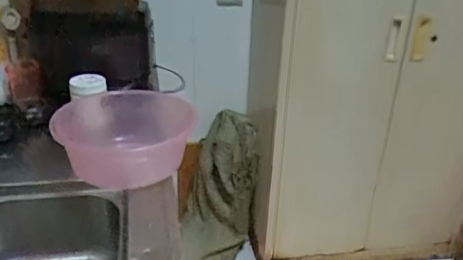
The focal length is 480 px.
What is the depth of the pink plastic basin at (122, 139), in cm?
105.1
